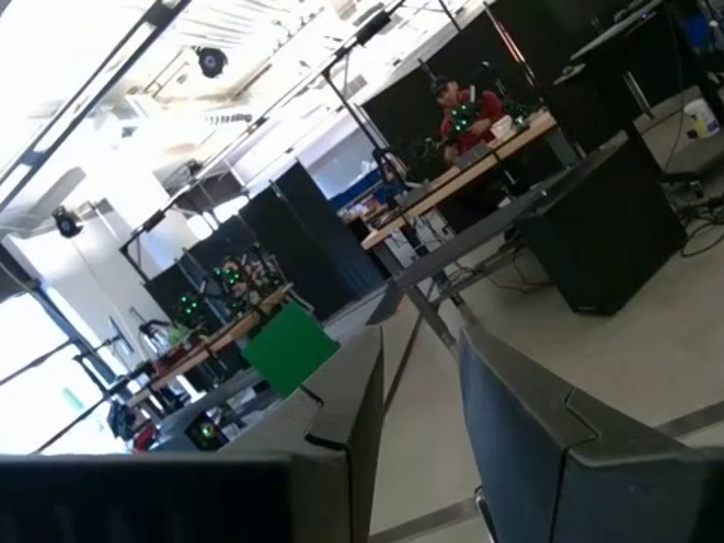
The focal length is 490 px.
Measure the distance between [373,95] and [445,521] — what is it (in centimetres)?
311.6

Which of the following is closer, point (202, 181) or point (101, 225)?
point (101, 225)

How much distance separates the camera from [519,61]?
2.821 m

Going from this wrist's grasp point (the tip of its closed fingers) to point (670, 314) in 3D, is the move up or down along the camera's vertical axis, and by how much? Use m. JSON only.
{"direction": "down", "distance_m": 0.145}

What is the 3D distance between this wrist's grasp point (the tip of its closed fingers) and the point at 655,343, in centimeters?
193.8

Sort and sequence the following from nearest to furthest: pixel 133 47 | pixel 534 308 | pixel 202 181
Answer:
pixel 534 308, pixel 133 47, pixel 202 181

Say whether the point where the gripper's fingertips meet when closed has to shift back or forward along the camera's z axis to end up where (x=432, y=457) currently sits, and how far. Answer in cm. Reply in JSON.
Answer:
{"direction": "forward", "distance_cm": 195.7}

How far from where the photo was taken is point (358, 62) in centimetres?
354.5

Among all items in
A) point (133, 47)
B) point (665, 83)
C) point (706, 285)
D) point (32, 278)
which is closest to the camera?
point (706, 285)

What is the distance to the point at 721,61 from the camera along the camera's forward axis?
8.997 ft

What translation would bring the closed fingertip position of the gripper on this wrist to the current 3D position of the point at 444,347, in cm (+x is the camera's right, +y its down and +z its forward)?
(48.8, 44.5, 287.2)

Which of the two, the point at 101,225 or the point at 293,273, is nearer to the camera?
the point at 101,225

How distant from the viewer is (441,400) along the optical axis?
244.5 cm

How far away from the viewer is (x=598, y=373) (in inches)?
70.61

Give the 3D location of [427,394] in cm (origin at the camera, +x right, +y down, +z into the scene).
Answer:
(35.1, 65.1, 259.5)

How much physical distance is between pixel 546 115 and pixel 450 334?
136.1 cm

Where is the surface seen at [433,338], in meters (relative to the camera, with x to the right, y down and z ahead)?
(0.473, 0.438, 3.205)

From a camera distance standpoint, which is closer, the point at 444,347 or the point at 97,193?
the point at 444,347

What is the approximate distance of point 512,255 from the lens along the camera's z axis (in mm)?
2874

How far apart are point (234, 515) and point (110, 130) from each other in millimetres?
4908

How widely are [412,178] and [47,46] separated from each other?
2375mm

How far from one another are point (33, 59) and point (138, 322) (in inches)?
85.66

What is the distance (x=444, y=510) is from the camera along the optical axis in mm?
1732

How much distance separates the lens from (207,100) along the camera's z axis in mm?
4673

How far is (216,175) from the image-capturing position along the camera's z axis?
4.883 meters

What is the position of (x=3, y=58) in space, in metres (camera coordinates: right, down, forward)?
(-2.088, -1.247, 2.957)

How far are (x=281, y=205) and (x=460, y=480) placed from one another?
3.719 meters
